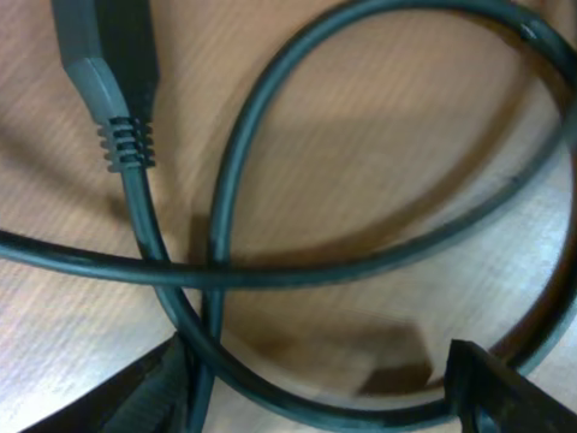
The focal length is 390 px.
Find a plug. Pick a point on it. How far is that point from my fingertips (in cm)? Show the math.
Where the fingertips would meet: at (323, 359), depth ≈ 9.5 cm
Plug: at (105, 34), depth ≈ 7.9 cm
Ahead = object depth - fingertip depth = 7.9 - 9.5 = -1.6 cm
Right of the fingertips ≈ -4.5 cm
Down from the fingertips ≈ -7.2 cm
Total distance = sqrt(ahead^2 + right^2 + down^2) = sqrt((-1.6)^2 + (-4.5)^2 + (-7.2)^2) = 8.6 cm
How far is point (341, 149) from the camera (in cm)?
10.2
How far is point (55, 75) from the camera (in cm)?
9.7
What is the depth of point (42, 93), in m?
0.10
